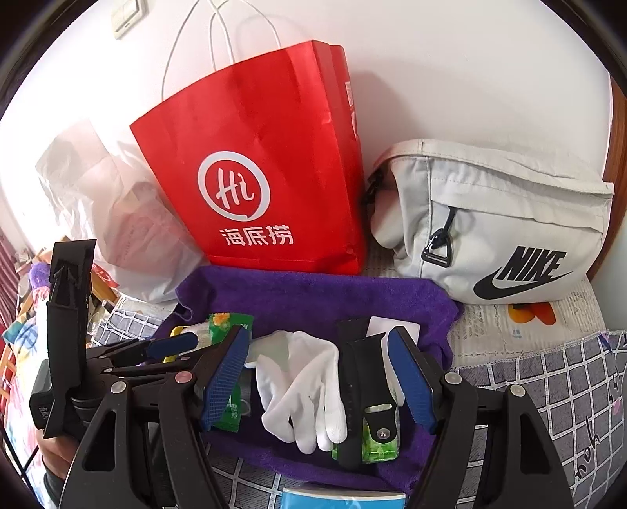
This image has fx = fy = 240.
Question: Which is nearer to us in this shot, the spot at pixel (227,453) or the spot at pixel (451,342)?
(a) the spot at pixel (227,453)
(b) the spot at pixel (451,342)
Answer: a

Question: Order the spot at pixel (414,432) and the spot at pixel (458,301) by distance to the camera: which is closest?
(a) the spot at pixel (458,301)
(b) the spot at pixel (414,432)
Answer: b

Question: how far the spot at pixel (414,432) from the spot at pixel (451,342)
(a) 0.113 m
(b) 0.196 m
Answer: a

Question: Could you estimate how far the spot at pixel (173,318) is from the camera?
(a) 0.444 m
(b) 0.177 m
(c) 0.280 m
Answer: c

